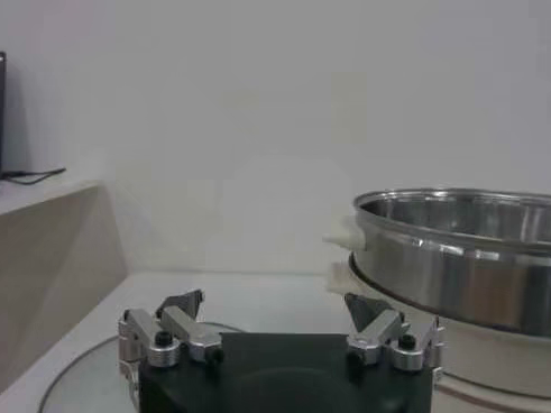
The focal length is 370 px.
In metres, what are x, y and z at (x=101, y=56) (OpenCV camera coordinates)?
(-0.359, -0.309, 0.745)

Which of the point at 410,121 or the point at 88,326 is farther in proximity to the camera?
the point at 410,121

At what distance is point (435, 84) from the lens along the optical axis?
2.352 feet

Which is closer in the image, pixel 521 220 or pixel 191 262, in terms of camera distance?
pixel 521 220

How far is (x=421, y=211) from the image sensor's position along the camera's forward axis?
54.2 cm

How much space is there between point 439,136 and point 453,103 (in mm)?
65

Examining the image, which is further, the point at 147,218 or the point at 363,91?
the point at 147,218

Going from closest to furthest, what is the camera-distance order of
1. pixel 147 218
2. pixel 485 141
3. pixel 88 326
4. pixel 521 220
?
pixel 521 220
pixel 88 326
pixel 485 141
pixel 147 218

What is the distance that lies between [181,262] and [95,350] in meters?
0.290

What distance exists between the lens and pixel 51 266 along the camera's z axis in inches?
32.37

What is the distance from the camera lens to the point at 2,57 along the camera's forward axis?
71.5 centimetres

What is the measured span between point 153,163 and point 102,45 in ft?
0.851

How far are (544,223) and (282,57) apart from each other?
1.706ft

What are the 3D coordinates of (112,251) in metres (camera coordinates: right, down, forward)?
(-0.364, 0.101, 0.809)

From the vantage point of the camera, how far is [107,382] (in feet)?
1.545

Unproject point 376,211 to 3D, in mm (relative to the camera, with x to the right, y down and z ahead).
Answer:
(138, 7, 512)

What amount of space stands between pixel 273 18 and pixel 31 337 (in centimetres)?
90.5

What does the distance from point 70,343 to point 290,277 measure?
413 millimetres

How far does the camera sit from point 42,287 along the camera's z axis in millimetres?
832

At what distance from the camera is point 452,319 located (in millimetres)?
316

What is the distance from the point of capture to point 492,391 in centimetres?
31.6

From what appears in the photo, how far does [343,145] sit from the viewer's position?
749 mm

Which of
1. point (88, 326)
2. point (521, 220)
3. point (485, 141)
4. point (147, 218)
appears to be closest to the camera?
point (521, 220)
